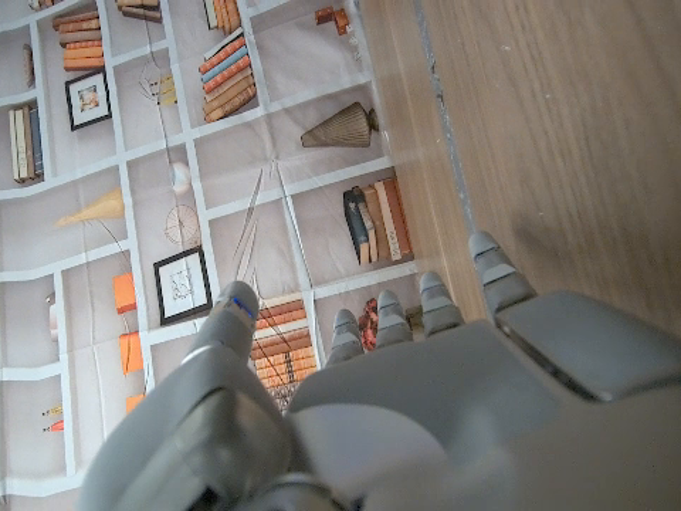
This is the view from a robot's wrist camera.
Q1. I need to know: is the spot at x=613, y=68 nearer the camera than the spot at x=318, y=192 is? Return a boolean.
A1. True

Q2. I need to know: is the spot at x=134, y=320 nearer the camera than the spot at x=34, y=92 is? Return a boolean.
A2. True

Q3. I need to know: is the spot at x=620, y=70 nearer the camera than the spot at x=102, y=342 is? Return a boolean.
A3. True

Q4. What is the depth value of the spot at x=322, y=206, in cm?
A4. Roughly 53.6cm

Q5. How much distance lies between the spot at x=318, y=192 and the spot at x=620, y=70, point to point, in cm?
A5. Roughly 44.8cm

